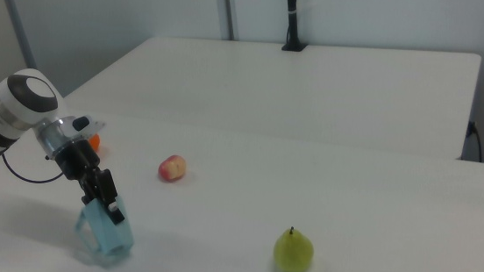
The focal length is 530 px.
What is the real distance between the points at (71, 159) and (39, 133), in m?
0.088
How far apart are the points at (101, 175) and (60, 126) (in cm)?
12.8
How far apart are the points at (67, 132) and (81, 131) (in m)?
0.027
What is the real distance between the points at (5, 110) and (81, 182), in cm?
21.0
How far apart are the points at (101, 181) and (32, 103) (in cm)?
18.7
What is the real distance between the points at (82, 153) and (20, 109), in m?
0.145
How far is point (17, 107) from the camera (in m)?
0.954
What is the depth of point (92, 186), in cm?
103.6
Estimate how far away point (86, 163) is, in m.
1.032
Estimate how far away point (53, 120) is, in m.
1.038
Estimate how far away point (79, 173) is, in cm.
105.1
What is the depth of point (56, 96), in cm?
106.8
